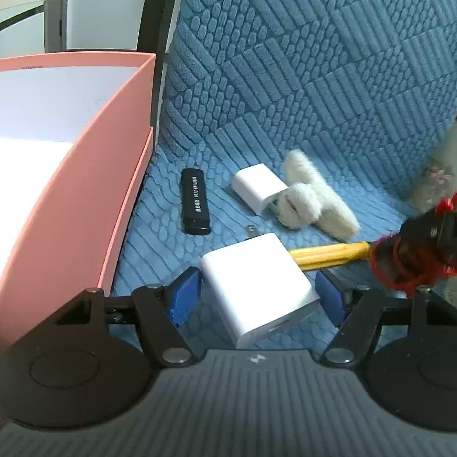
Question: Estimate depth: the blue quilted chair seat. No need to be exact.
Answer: From the viewpoint of this photo, the blue quilted chair seat is 0.25m away.

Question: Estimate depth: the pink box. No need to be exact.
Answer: From the viewpoint of this photo, the pink box is 0.11m away.

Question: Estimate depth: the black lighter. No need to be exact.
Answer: From the viewpoint of this photo, the black lighter is 0.25m away.

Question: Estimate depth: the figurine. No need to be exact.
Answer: From the viewpoint of this photo, the figurine is 0.21m away.

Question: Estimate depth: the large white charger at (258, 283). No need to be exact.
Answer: From the viewpoint of this photo, the large white charger at (258, 283) is 0.14m away.

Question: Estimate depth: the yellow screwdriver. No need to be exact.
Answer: From the viewpoint of this photo, the yellow screwdriver is 0.25m away.

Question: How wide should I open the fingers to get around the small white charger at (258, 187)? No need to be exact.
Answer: A grasp on the small white charger at (258, 187) requires a jaw opening of about 0.05m.

